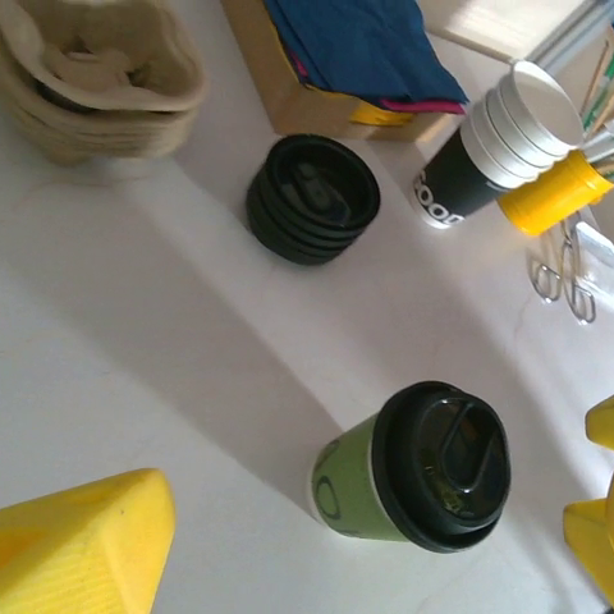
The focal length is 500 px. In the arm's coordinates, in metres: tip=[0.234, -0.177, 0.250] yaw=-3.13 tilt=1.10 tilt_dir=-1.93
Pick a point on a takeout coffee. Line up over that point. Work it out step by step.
Takeout coffee: pixel (412, 473)
Going straight down, the gripper lands at: (129, 564)
Gap right in the picture ≈ 0.095 m
Gap up in the picture ≈ 0.035 m
Picture right, in the arm's axes = (cos(yaw), sin(yaw)) = (cos(-3.13), sin(-3.13)) = (-1.000, -0.012)
Picture up, in the arm's axes = (-sin(yaw), cos(yaw)) = (0.012, -1.000)
Move = gap right × picture right + gap up × picture up = 0.095 × (-1.000, -0.012) + 0.035 × (0.012, -1.000) = (-0.095, -0.036) m
Goal = tip + move = (0.234, -0.177) + (-0.095, -0.036) = (0.139, -0.213) m
Length of the move = √((-0.095)² + (-0.036)²) = 0.102 m
Already lined up (within 0.02 m)? 0.102 ≥ 0.02, so no
